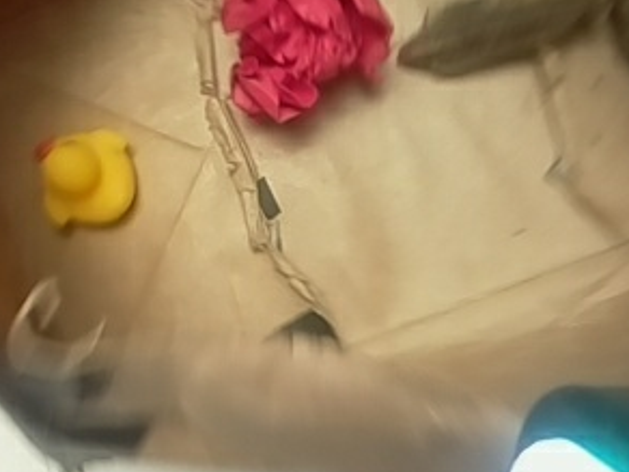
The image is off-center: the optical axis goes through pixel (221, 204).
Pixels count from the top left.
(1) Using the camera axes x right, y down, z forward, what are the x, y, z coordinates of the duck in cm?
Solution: (-4.4, -1.2, 23.3)
